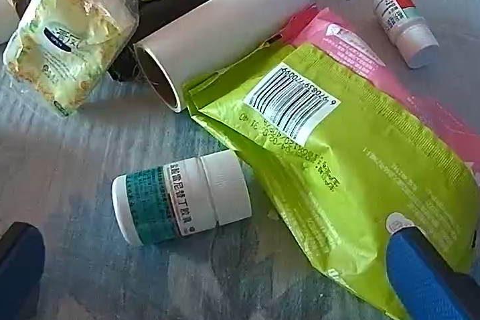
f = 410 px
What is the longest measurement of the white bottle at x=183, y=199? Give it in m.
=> around 0.06 meters
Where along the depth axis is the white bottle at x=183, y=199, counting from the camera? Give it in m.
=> around 0.18 meters
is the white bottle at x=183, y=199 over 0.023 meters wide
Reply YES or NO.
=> YES
